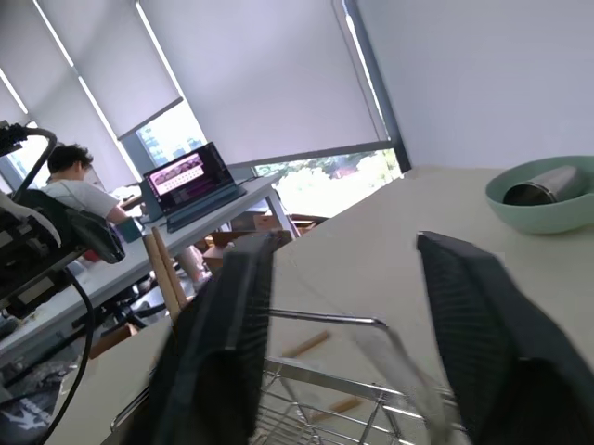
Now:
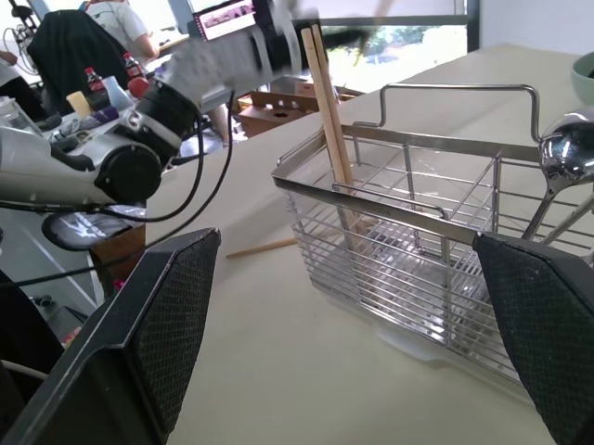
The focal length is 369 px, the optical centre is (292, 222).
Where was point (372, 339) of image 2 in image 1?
out of view
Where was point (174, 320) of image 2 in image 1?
on the gripper
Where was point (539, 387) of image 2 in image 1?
on the gripper
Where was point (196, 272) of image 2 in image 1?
on the gripper
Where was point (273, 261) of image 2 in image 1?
out of view
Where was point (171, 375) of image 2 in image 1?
on the gripper
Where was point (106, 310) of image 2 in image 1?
on the gripper
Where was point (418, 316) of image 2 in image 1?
out of view
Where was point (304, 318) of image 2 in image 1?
out of view
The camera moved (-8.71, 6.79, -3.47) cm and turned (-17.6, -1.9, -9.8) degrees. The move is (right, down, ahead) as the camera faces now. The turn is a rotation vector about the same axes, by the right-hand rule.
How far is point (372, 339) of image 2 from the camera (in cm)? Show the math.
Match in image 1: out of view, so can't triangulate
Depth by eye ≈ 30.4 cm
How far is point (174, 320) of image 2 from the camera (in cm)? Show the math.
Match in image 1: it moves with the camera, so can't triangulate
Depth by eye ≈ 7.0 cm
